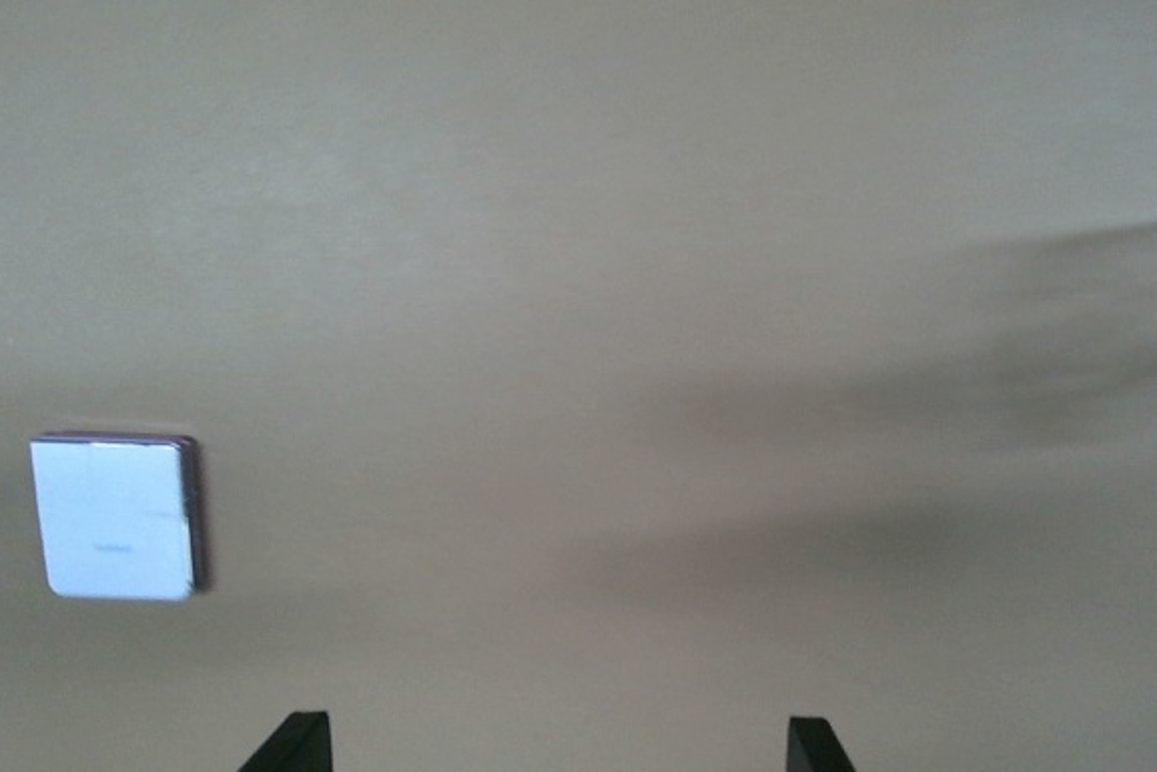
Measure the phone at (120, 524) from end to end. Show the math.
Real span: about 8.9 cm
Edges: (113, 434), (127, 600)
Span in pixels = sqrt((127 - 113)^2 + (600 - 434)^2) = 167 px
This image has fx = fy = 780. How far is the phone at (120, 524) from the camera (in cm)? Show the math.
Depth = focal length * real span / span in pixels = 780 * 8.9 / 167 = 41.6 cm
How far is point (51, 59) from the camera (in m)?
0.363
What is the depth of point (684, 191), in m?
0.371
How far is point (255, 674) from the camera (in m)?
0.433
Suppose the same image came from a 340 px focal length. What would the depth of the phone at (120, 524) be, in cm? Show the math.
Depth = focal length * real span / span in pixels = 340 * 8.9 / 167 = 18.1 cm
